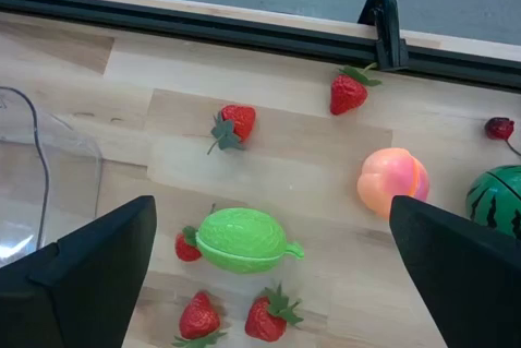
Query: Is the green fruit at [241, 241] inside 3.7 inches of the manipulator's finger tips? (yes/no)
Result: No.
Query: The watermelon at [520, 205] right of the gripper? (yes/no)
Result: Yes.
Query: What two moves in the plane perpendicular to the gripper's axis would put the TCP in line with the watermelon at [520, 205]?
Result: Right by 17.1 centimetres, down by 6.1 centimetres.
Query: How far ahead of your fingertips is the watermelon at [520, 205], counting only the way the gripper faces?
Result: About 11.3 centimetres.
